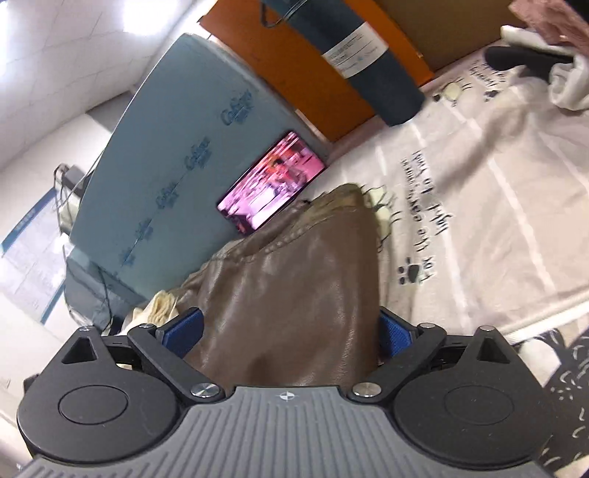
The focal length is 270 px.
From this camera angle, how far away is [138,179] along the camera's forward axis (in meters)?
0.369

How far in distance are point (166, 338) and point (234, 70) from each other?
32.6 centimetres

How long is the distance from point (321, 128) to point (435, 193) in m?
0.265

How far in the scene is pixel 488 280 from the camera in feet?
0.337

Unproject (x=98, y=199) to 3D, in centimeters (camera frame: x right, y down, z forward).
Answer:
(-33.6, -8.1, 38.6)

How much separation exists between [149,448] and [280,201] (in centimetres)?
34.9

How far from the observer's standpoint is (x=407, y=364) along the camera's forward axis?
0.219ft

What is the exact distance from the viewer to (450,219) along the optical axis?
0.139 metres

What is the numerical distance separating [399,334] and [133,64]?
4120 mm

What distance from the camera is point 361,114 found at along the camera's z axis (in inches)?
13.33

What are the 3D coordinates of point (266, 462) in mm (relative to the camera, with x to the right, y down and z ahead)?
(-4, 39, 38)

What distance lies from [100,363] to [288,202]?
1.082 feet

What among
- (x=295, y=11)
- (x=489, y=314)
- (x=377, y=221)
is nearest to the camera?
(x=489, y=314)

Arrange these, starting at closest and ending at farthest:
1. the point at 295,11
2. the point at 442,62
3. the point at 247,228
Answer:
the point at 295,11 < the point at 442,62 < the point at 247,228

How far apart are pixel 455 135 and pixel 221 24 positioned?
323 millimetres

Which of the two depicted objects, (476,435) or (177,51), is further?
(177,51)

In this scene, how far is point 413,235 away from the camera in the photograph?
0.499 ft

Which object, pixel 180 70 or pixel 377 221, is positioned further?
pixel 180 70

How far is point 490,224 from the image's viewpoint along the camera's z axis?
0.116m

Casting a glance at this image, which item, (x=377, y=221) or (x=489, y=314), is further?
(x=377, y=221)

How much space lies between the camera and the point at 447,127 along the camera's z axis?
0.192m

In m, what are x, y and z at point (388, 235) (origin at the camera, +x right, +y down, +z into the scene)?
(0.062, -0.007, 0.164)

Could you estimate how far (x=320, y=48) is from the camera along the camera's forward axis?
234 mm
